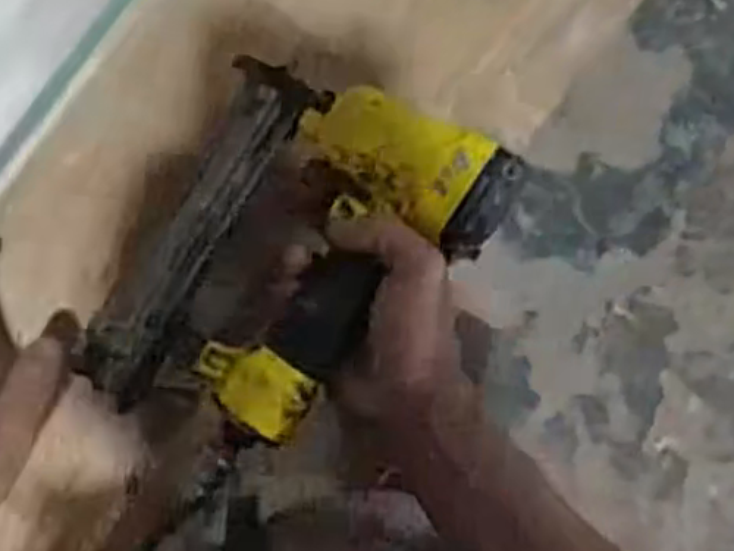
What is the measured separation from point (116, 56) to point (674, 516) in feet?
3.71

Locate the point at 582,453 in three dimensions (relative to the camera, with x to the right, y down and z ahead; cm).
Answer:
(30.6, 25.3, 141.3)

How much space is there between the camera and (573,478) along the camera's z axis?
1408 mm

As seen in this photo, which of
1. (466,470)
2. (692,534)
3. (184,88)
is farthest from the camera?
(692,534)

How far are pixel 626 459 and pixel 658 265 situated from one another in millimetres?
290

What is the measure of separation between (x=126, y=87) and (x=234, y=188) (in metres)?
0.11

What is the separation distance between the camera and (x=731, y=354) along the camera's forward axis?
1458 mm

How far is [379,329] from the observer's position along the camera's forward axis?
1.683ft

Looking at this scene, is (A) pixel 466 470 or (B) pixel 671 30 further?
(B) pixel 671 30

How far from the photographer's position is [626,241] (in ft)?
4.83

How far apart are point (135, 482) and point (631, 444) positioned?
3.233 ft

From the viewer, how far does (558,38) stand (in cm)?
62.6

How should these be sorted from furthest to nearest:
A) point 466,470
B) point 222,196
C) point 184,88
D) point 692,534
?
point 692,534
point 184,88
point 222,196
point 466,470

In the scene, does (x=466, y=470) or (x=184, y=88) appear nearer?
(x=466, y=470)

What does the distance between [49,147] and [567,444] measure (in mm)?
1005

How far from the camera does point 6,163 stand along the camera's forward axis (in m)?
0.58

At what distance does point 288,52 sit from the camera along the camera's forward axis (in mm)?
618

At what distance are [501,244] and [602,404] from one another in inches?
10.74

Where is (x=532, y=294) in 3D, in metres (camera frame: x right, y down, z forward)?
(0.241, 0.028, 1.447)

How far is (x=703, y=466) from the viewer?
143.6cm

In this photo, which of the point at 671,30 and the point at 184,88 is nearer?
the point at 184,88

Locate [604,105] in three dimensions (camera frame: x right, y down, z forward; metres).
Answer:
(0.348, -0.251, 1.462)

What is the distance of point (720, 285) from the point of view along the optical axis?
148.0 centimetres
